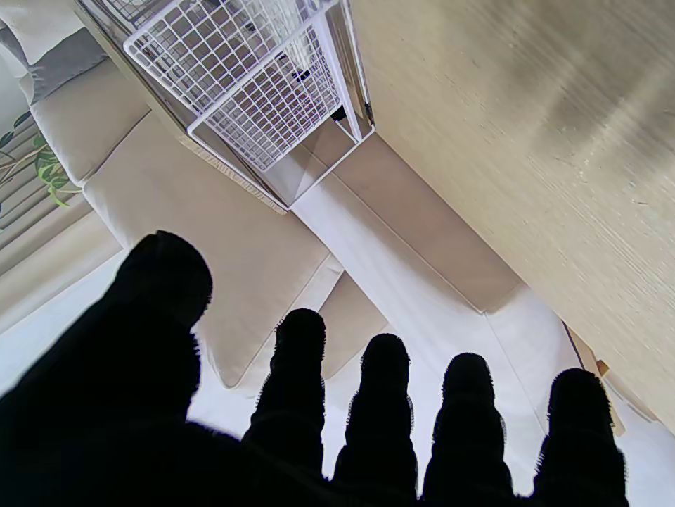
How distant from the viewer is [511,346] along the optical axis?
479mm

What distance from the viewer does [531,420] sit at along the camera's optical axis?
0.472m

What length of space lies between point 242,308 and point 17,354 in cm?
45.3

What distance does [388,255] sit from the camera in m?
0.509

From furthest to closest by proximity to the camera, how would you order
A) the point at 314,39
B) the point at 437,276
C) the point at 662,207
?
the point at 437,276 > the point at 314,39 > the point at 662,207

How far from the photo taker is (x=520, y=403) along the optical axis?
1.552ft

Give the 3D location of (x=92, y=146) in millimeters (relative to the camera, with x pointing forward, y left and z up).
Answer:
(598, 383, 166)

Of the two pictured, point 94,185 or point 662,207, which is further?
point 94,185

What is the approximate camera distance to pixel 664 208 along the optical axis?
18.7 centimetres

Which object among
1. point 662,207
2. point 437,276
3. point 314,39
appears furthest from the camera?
point 437,276

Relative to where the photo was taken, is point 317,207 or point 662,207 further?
point 317,207

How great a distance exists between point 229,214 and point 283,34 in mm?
284

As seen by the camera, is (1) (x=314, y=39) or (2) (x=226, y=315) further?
(2) (x=226, y=315)

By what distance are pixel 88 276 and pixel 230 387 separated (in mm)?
359

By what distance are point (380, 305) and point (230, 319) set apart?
0.207 metres

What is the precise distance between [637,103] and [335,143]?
40.5 centimetres

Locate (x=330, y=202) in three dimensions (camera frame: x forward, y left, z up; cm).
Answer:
(52.6, 0.9, 7.0)

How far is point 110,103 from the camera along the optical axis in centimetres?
62.3

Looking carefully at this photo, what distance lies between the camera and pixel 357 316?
0.529 meters

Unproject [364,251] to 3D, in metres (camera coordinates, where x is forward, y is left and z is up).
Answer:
(0.514, -0.036, 0.003)

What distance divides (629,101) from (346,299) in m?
0.412

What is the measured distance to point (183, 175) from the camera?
0.580 m

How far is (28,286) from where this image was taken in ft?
2.159
